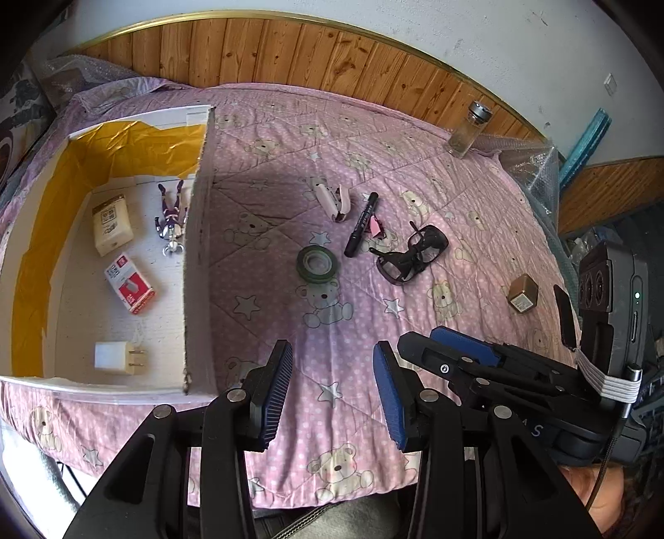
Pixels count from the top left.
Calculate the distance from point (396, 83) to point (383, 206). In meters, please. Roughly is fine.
The distance is about 0.45 m.
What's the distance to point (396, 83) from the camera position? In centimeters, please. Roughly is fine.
Somewhere near 52 cm.
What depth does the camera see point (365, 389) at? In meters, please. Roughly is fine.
That's 0.25 m.
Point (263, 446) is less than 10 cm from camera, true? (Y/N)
Y
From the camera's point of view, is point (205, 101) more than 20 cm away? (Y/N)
Y
